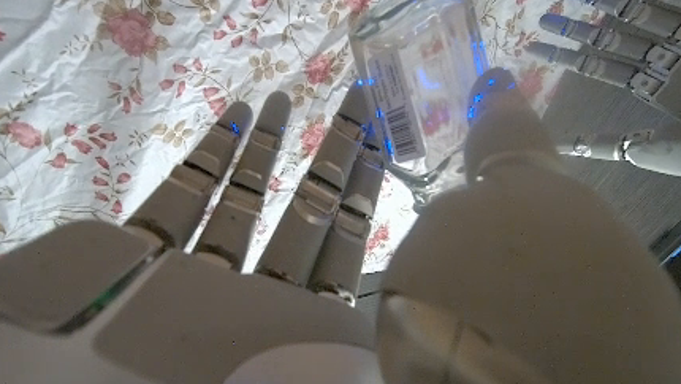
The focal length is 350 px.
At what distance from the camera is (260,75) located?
1.846ft

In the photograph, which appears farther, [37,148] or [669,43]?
[37,148]

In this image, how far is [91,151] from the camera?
51.5cm

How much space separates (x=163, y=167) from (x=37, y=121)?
0.574ft

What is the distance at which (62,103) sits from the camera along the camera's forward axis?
18.15 inches

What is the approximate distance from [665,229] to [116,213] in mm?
1898

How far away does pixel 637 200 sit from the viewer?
5.061 ft

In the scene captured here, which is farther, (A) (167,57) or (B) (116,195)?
(B) (116,195)

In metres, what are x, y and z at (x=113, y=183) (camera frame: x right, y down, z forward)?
(-0.366, -0.013, 0.547)

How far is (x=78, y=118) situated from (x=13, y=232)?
0.204 m

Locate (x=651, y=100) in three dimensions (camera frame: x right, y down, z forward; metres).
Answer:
(0.262, -0.072, 0.319)

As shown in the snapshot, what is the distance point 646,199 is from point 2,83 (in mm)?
1998

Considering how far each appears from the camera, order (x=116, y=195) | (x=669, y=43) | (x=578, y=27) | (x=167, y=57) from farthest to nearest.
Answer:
(x=116, y=195), (x=167, y=57), (x=578, y=27), (x=669, y=43)

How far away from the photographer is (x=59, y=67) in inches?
17.16

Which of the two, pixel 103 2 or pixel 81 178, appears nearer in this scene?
pixel 103 2

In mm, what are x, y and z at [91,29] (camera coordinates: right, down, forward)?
(-320, -192, 433)

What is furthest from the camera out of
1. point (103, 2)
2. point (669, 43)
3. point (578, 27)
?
point (103, 2)

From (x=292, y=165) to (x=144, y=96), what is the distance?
10.67 inches

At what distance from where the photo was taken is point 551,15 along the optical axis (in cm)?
35.9

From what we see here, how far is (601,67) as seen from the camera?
34.1 centimetres

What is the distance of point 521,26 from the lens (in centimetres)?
82.3

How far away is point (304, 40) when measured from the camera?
0.562 metres

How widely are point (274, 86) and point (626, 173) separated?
1631mm
